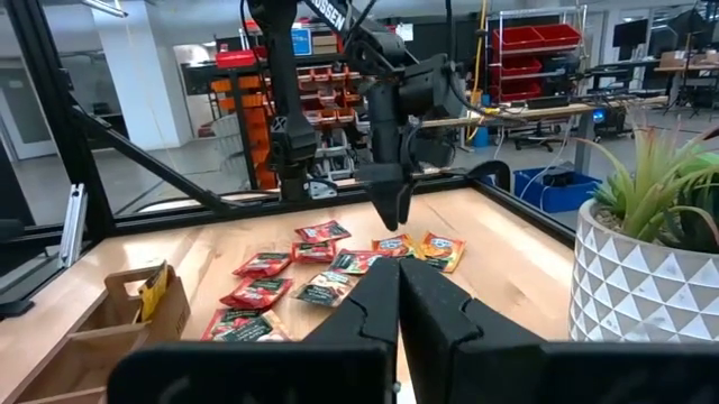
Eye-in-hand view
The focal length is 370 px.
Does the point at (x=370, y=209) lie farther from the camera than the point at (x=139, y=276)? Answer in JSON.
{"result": true}
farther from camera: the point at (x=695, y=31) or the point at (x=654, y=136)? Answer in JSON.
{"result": "point at (x=695, y=31)"}
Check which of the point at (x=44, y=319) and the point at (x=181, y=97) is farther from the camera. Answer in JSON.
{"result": "point at (x=181, y=97)"}
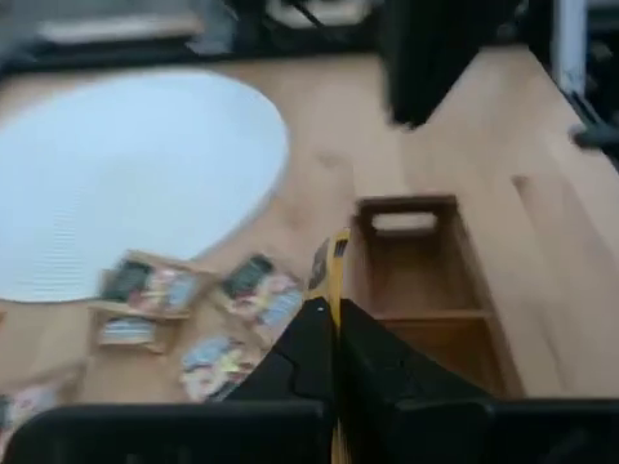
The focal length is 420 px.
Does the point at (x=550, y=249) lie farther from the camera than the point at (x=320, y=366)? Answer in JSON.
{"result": true}
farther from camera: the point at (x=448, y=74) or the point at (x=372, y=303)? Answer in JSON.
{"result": "point at (x=372, y=303)"}
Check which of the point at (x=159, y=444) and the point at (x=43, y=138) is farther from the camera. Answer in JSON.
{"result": "point at (x=43, y=138)"}
